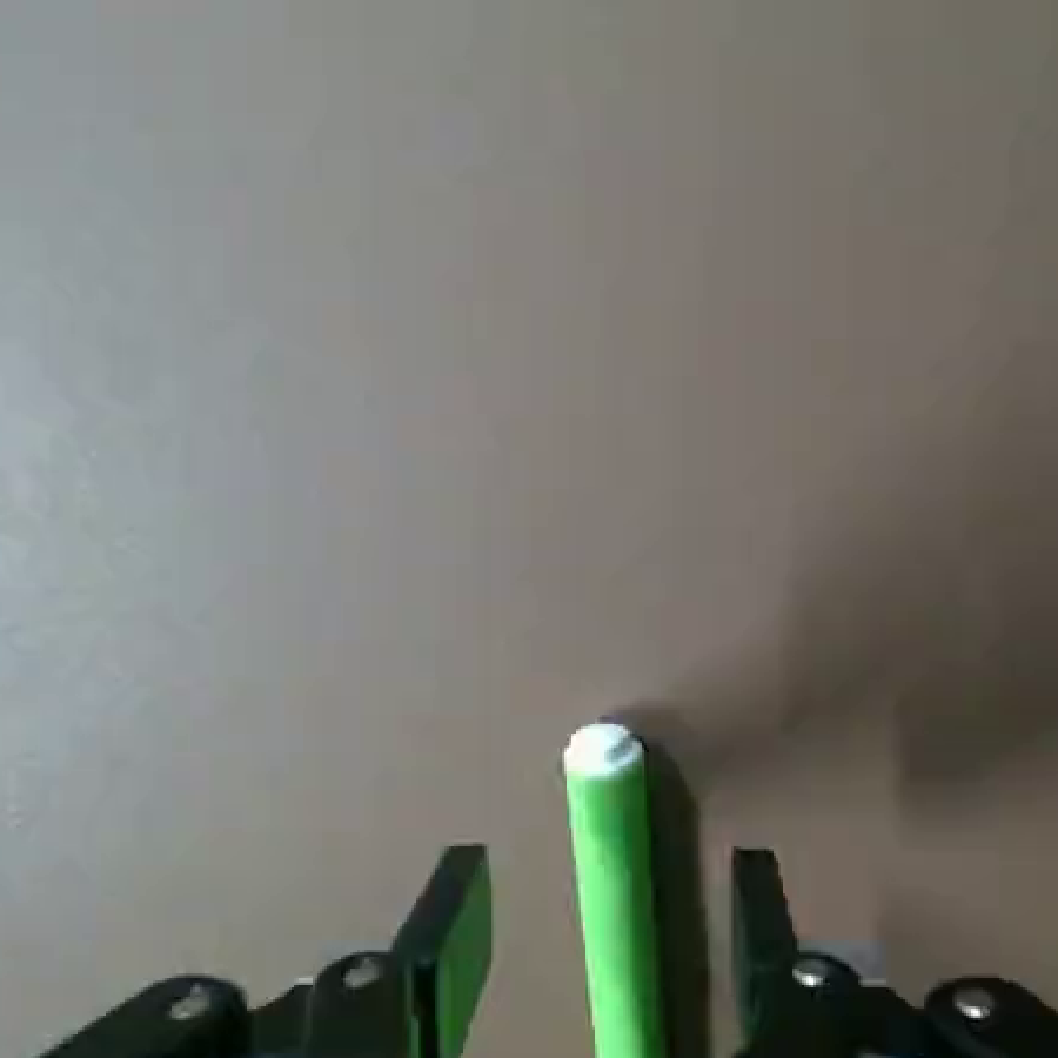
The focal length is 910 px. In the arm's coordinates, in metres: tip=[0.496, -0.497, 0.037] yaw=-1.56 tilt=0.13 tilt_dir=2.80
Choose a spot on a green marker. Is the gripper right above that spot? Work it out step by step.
Green marker: pixel (610, 894)
Where the gripper would land: (622, 837)
Gap right in the picture: about -0.002 m
Gap up in the picture: about -0.012 m
Picture right, in the arm's axes = (cos(yaw), sin(yaw)) = (cos(-1.56), sin(-1.56)) = (0.011, -1.000)
Picture up, in the arm's axes = (-sin(yaw), cos(yaw)) = (1.000, 0.011)
Move = gap right * picture right + gap up * picture up = -0.002 * (0.011, -1.000) + (-0.012) * (1.000, 0.011) = (-0.012, 0.002) m
Target = tip + move = (0.496, -0.497) + (-0.012, 0.002) = (0.484, -0.495) m
Distance to move = sqrt((-0.012)^2 + 0.002^2) = 0.012 m
Lined up (within 0.02 m)? 0.012 < 0.02, so yes
